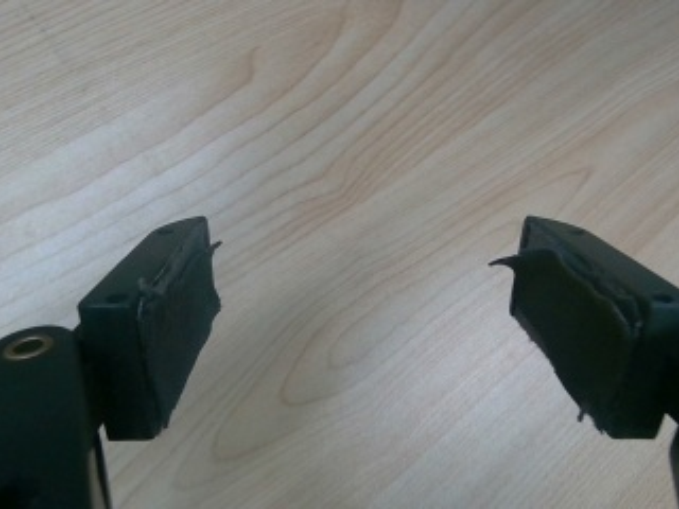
Prompt: Work out which of point 658,54 and point 476,353 is closer to the camera.
Response: Point 476,353

Prompt: Is point 75,255 nearer the camera than point 380,183 is? Answer yes or no.
Response: Yes

Prompt: Looking at this photo, what's the depth of point 552,414, in centimetres? No need to be exact.
Response: 18 cm

Prompt: Can you tell if point 310,45 is closer to the camera than point 253,459? Answer yes or no.
Response: No

Prompt: If I drew a straight line from point 380,183 to point 75,255, how long would it be, in centimetres? No need to be exact.
Response: 12 cm

Prompt: Work out how far point 253,459 is from point 552,414. Give it in centimetres. No need to be exact.
Response: 12 cm

Prompt: how far between point 310,45 and point 658,54
Give it in centimetres. No need to be exact.
Response: 18 cm

